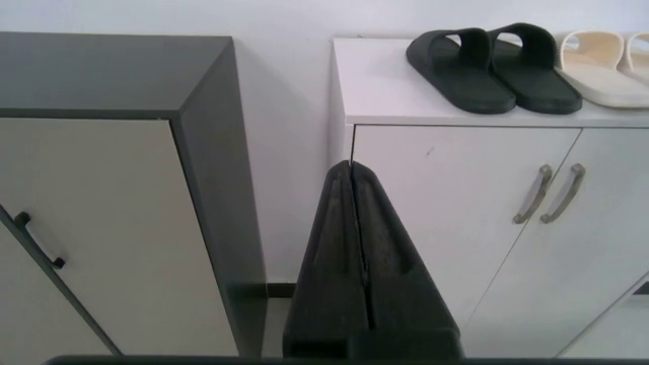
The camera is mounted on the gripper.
[INFO] the point at 236,289/the point at 585,85 farther from lens: point at 236,289
[INFO] viewer distance to the point at 219,55 (cm): 36
[INFO] Distance (the point at 153,73, the point at 24,127) (cm): 11
[INFO] the point at 17,107 depth (from camera) (cm): 25
